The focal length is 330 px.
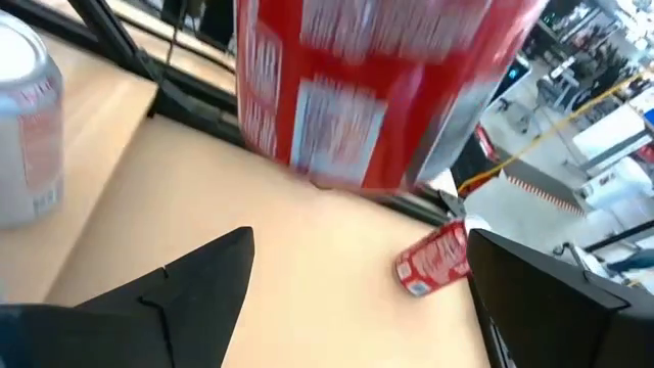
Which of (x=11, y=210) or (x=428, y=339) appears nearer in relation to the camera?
(x=11, y=210)

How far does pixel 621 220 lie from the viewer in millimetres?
3858

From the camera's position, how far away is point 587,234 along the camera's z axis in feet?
11.581

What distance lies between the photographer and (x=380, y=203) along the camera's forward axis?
1.665ft

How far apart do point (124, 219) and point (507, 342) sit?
31.3cm

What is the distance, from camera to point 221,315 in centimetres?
8.2

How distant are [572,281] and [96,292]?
0.993ft

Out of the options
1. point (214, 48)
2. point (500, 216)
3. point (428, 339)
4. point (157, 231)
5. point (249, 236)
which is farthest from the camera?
point (500, 216)

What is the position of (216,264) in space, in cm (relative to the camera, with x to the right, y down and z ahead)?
(-2.7, 1.8, 7.8)

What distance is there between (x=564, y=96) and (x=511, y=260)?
5.555 meters

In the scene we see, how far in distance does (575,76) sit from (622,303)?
5518 mm

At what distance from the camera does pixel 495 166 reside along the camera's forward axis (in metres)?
2.031

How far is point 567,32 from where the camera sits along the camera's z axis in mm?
4072

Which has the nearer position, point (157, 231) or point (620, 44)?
point (157, 231)

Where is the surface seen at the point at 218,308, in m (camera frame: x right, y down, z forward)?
(-0.027, 0.029, 0.080)

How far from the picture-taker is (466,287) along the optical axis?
503 millimetres

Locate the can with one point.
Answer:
(368, 83)

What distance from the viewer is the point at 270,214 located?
1.263 ft
